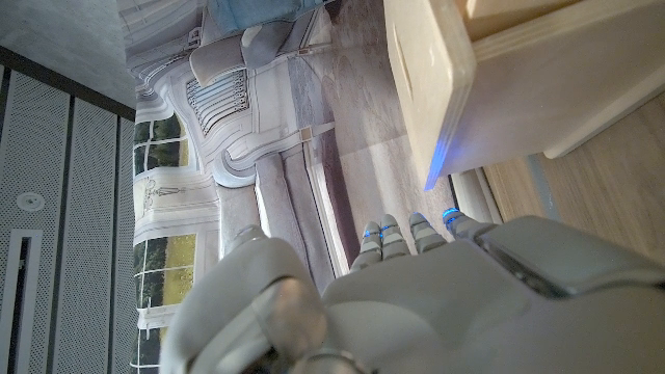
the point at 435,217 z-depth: 363 mm
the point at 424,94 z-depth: 125 mm
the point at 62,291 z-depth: 977 mm
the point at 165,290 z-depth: 559 mm
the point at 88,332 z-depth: 1020 mm
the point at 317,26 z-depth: 534 mm
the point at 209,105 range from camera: 561 mm
